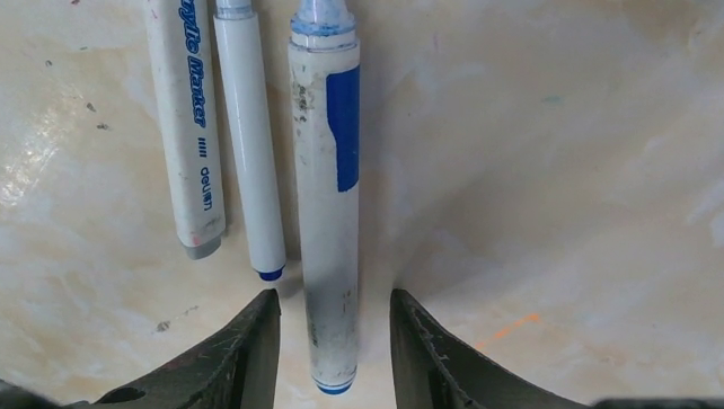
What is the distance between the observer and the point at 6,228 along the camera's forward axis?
0.144 meters

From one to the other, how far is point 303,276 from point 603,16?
0.303 feet

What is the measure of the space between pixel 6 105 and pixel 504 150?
124 millimetres

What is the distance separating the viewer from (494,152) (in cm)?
11.9

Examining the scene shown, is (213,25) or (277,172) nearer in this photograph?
(213,25)

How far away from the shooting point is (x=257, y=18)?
0.341 feet

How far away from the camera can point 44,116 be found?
0.121 meters

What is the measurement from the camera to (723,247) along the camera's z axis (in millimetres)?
131

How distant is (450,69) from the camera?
0.356 feet

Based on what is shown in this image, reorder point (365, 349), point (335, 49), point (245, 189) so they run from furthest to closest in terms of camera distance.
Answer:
point (365, 349) > point (245, 189) > point (335, 49)

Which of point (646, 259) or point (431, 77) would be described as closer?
point (431, 77)

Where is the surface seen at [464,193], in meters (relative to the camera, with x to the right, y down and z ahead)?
(0.026, -0.003, 0.127)

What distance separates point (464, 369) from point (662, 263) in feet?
0.278

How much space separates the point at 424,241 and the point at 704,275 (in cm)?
7.9

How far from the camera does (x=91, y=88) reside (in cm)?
11.6

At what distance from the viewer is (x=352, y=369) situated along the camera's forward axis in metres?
0.154

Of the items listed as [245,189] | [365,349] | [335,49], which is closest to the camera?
[335,49]

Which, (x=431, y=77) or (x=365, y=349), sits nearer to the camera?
(x=431, y=77)

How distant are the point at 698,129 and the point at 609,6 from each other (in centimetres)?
3.8

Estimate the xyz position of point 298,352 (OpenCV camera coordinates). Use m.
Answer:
(-0.022, 0.052, 0.169)

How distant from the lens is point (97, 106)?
11.9 centimetres

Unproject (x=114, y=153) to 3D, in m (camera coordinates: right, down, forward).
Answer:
(-0.065, -0.013, 0.126)

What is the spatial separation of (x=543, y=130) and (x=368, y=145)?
0.041 metres
